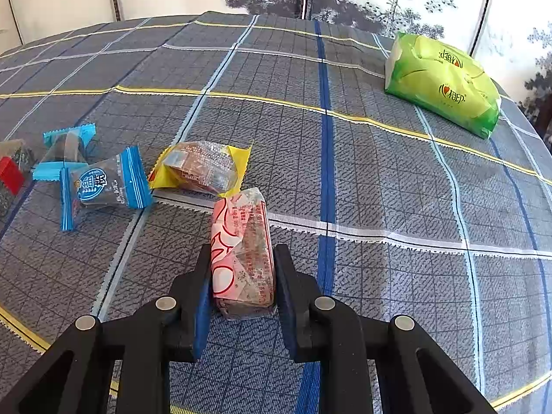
Locate the tablecloth and estimate the distance from the camera (centimetres). 393,193, 15 cm
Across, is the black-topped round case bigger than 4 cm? No black-topped round case visible
How far from the camera would you say the pink-wrapped bar is? Roughly is fine. 10 cm
